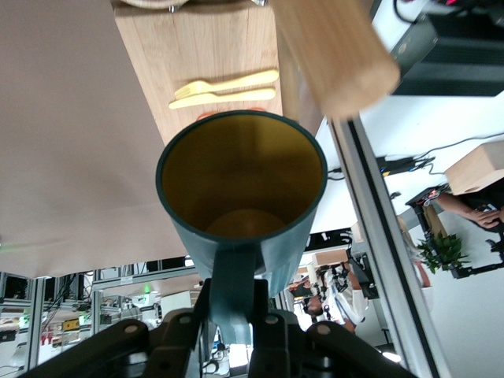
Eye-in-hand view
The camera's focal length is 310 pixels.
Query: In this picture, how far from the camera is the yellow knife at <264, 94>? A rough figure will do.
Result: Maybe 0.50m.
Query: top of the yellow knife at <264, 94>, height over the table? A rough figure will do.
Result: Its top is 0.02m up.
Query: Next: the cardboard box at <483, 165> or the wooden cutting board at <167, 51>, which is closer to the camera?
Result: The wooden cutting board is closer to the camera.
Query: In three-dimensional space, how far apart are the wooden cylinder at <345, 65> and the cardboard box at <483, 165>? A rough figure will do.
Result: Roughly 1.03m.
